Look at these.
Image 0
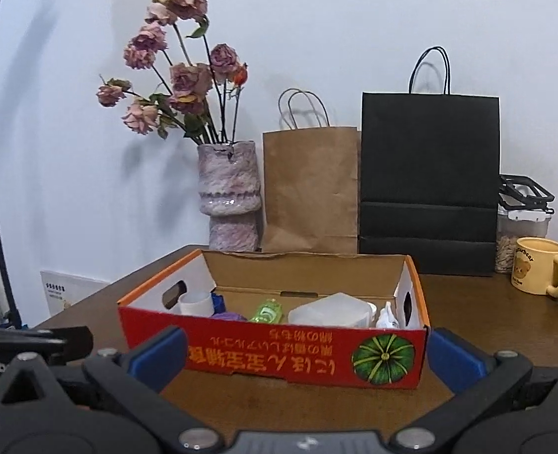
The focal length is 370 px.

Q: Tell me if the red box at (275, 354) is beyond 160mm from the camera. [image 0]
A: Yes
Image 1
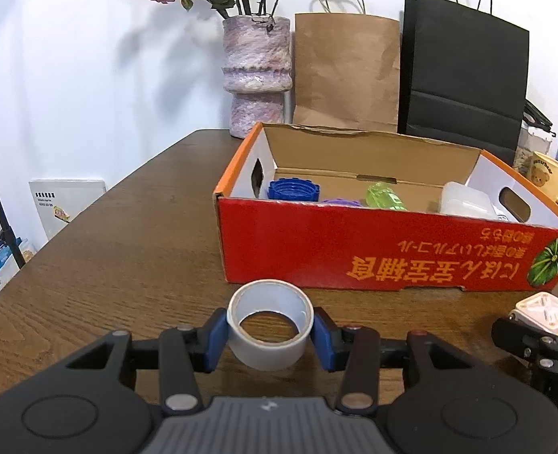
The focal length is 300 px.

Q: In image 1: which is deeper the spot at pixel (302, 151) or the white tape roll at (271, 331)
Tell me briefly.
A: Looks like the spot at pixel (302, 151).
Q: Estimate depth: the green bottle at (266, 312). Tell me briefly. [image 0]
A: The camera is 451mm from the green bottle at (266, 312).
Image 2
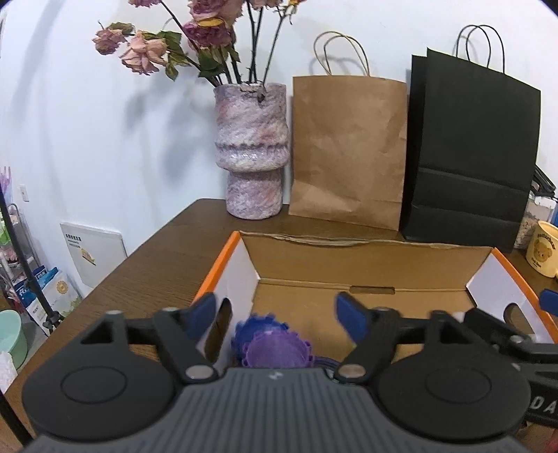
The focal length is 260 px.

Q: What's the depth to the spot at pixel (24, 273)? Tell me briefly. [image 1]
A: 213mm.
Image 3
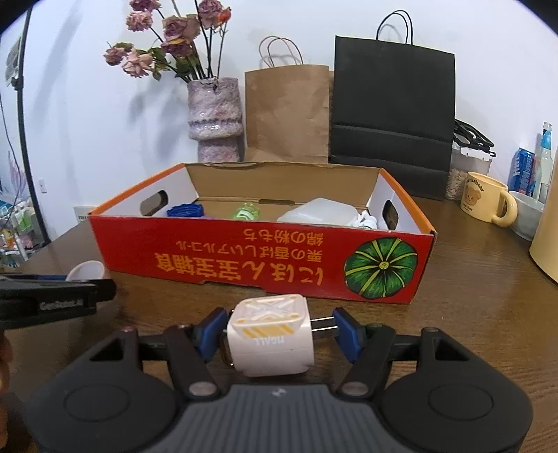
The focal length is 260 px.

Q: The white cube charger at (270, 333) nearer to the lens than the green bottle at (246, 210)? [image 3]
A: Yes
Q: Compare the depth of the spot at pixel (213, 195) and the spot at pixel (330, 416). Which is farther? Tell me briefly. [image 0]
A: Probably the spot at pixel (213, 195).
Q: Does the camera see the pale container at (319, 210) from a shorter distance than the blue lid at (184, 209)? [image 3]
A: Yes
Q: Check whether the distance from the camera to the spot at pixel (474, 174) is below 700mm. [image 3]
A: Yes
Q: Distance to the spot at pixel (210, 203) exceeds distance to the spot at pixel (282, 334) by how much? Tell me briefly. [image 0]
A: It's 421mm deeper.
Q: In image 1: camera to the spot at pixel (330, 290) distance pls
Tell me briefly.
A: About 217mm from the camera.
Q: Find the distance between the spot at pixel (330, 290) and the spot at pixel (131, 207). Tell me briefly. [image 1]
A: Roughly 249mm.
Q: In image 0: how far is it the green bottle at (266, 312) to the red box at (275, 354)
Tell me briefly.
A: It's about 105mm.
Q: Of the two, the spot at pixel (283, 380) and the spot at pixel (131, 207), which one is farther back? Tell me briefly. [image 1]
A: the spot at pixel (131, 207)
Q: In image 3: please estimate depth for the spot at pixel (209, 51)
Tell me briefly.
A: It's roughly 418mm from the lens.
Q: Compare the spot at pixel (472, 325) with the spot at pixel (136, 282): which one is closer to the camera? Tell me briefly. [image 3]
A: Should be the spot at pixel (472, 325).
